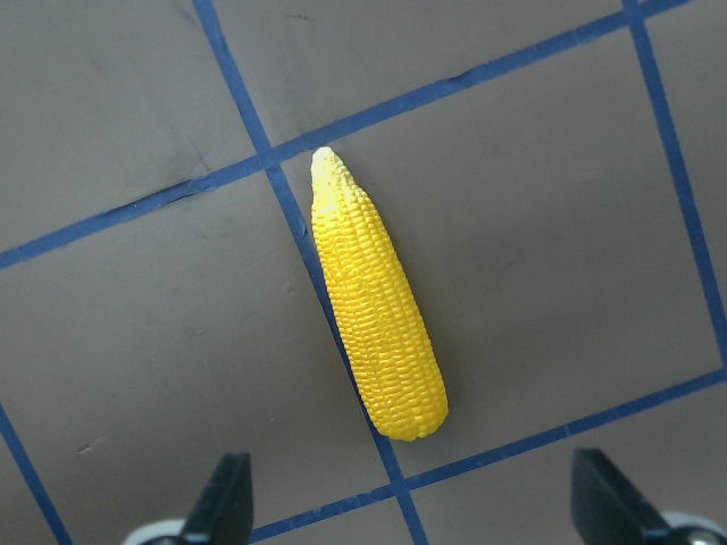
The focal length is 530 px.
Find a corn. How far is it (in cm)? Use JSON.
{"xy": [379, 320], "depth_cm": 30.2}
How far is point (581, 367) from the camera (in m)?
0.35
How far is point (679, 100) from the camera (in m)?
0.33
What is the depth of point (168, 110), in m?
0.33
